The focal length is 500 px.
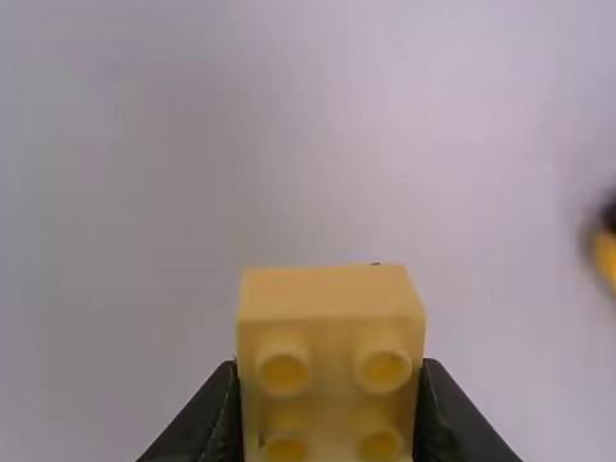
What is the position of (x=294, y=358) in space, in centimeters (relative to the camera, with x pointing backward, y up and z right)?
(-7.7, -1.9, -0.2)

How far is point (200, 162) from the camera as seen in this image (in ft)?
0.523

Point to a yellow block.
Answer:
[329, 294]

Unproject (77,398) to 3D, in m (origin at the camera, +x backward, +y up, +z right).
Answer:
(-0.182, -0.060, -0.082)

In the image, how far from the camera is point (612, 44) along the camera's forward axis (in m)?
0.151

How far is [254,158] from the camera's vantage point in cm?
15.9

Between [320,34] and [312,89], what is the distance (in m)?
0.017

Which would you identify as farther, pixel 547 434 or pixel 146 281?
pixel 547 434

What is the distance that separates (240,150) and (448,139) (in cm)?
6.6

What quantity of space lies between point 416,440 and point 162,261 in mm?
108

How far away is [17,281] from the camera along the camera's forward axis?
0.170m

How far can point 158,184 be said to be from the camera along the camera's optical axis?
0.161 meters

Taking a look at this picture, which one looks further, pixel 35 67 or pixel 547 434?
pixel 547 434

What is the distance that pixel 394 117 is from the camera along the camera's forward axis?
0.156 m

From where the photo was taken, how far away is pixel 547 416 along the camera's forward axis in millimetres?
188

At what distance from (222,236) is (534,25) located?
0.390ft

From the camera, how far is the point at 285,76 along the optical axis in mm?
152
